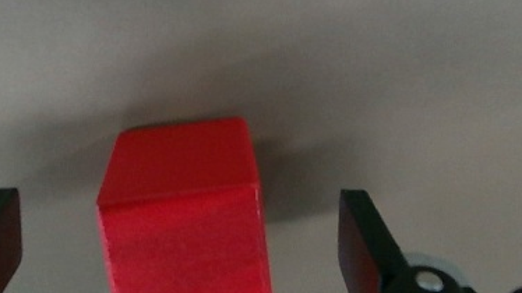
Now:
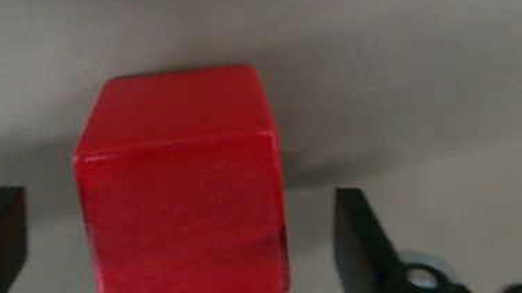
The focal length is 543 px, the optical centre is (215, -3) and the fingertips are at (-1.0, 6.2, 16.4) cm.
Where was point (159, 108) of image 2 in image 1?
[165, 161]
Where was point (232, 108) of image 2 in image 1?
[225, 162]
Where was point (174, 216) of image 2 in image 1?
[177, 253]
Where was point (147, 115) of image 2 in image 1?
[154, 168]
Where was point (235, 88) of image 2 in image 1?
[228, 143]
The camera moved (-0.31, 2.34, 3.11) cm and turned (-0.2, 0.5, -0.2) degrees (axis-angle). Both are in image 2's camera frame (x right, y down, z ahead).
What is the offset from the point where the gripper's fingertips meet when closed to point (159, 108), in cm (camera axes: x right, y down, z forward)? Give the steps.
In image 1: (165, 161)
Lens distortion: small
Corrected for the turn = (165, 161) rotated by (0.2, -0.5, 0.2) degrees = (160, 159)
Disparity in y = 159 − 108 = 51 px
Pixels from centre = 159 − (-3) = 162 px
Depth = (focal length × move down − pixels from centre × move ahead) ÷ disparity = (543 × 2.34 − 162 × 3.11) ÷ 51 = (1270.62 − 503.82) ÷ 51 = 766.8 ÷ 51 = 15.0 cm
Right of the camera = (x − centre x) × depth ÷ focal length = (159 − 215) × 15.0 ÷ 543 = -1.5 cm
Down from the camera = (y − centre y) × depth ÷ focal length = (108 − (-3)) × 15.0 ÷ 543 = 3.1 cm
From the fingertips = (right, down, depth) − fingertips = (-1.5, 3.1, 15.0) − (-1.0, 6.2, 16.4) = (-0.5, -3.1, -1.4) cm
Would closing now pinch that exact spot? no
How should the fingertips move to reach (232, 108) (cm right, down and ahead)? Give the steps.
In image 1: (225, 162)
Lens distortion: small
Corrected for the turn = (225, 162) rotated by (0.2, -0.5, 0.2) degrees = (220, 160)
Disparity in y = 160 − 108 = 52 px
Pixels from centre = 160 − (-3) = 163 px
Depth = (focal length × move down − pixels from centre × move ahead) ÷ disparity = (543 × 2.34 − 163 × 3.11) ÷ 52 = (1270.62 − 506.93) ÷ 52 = 763.69 ÷ 52 = 14.7 cm
Right of the camera = (x − centre x) × depth ÷ focal length = (232 − 215) × 14.7 ÷ 543 = 0.5 cm
Down from the camera = (y − centre y) × depth ÷ focal length = (108 − (-3)) × 14.7 ÷ 543 = 3.0 cm
From the fingertips = (right, down, depth) − fingertips = (0.5, 3.0, 14.7) − (-1.0, 6.2, 16.4) = (1.5, -3.2, -1.7) cm
Would closing now pinch that exact spot? no
